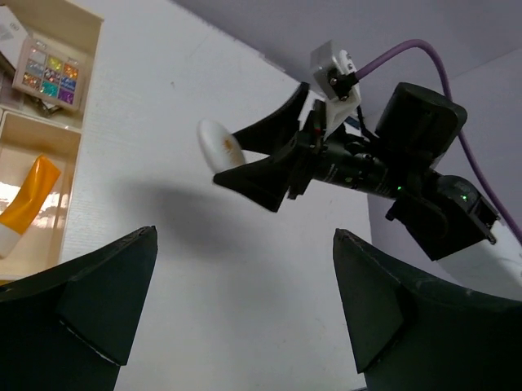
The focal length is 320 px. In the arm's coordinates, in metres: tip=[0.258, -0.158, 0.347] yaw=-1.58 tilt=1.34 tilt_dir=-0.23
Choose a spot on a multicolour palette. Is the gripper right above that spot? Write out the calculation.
Multicolour palette: at (47, 72)
Spot straight below the gripper: (65, 285)
Offset right in the picture ≈ -0.078 m
Offset up in the picture ≈ 0.247 m
Picture right, in the arm's axes = (cos(yaw), sin(yaw)) = (cos(-1.58), sin(-1.58)) = (-0.009, -1.000)
Picture up, in the arm's axes = (-sin(yaw), cos(yaw)) = (1.000, -0.009)
Move = offset right · picture right + offset up · picture up = -0.078 · (-0.009, -1.000) + 0.247 · (1.000, -0.009) = (0.248, 0.076) m
Target = tip + move = (0.258, -0.158) + (0.248, 0.076) = (0.506, -0.082) m
Length of the move = √(0.248² + 0.076²) = 0.259 m
Lined up (within 0.02 m)? 0.259 ≥ 0.02, so no
